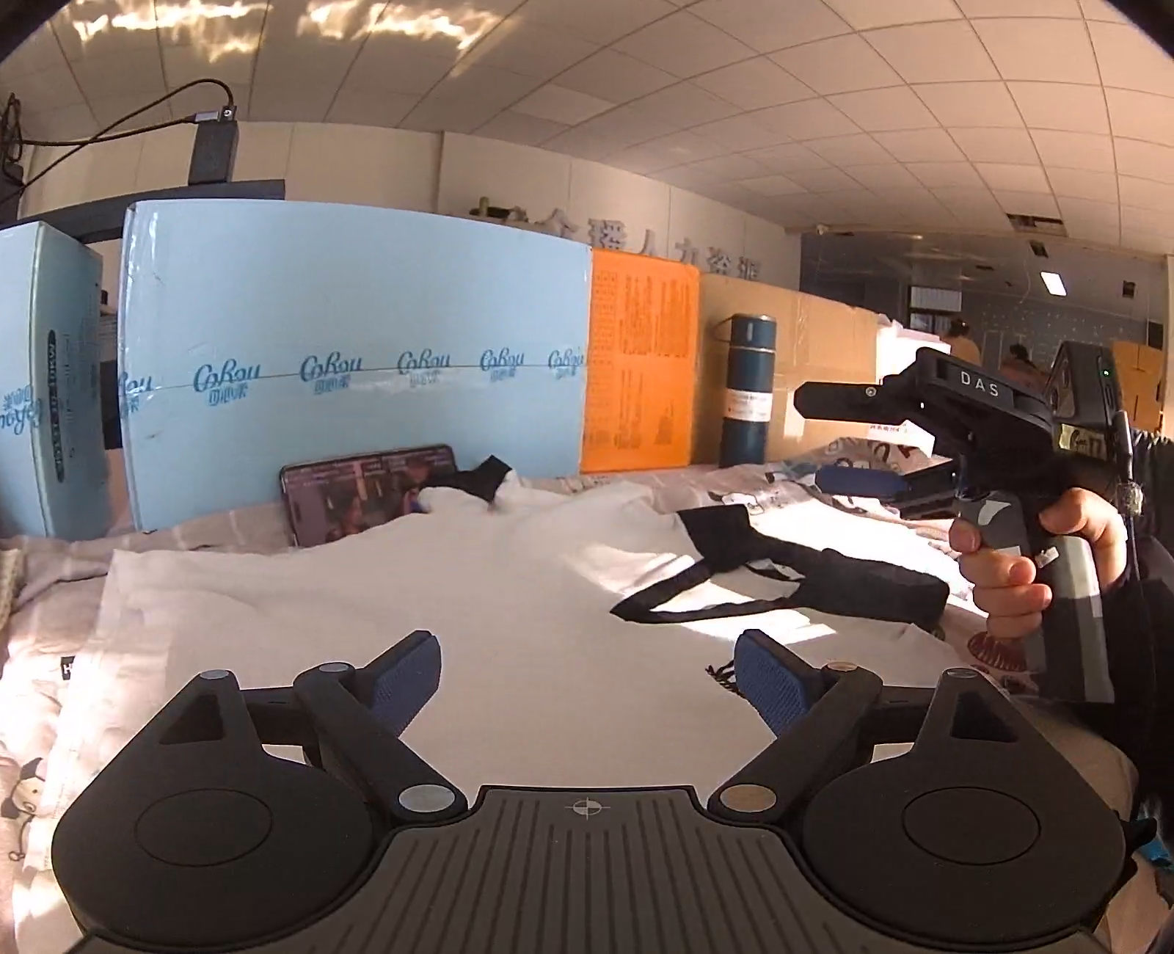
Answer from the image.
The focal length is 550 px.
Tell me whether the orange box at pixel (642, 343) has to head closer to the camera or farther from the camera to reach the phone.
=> closer
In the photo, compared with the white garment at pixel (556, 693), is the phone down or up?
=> up
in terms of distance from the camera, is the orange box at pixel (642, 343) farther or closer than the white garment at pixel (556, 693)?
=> farther
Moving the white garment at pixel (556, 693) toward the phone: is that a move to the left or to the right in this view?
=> left
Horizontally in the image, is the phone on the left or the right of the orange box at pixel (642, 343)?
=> left
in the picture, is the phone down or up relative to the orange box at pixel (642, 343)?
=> down
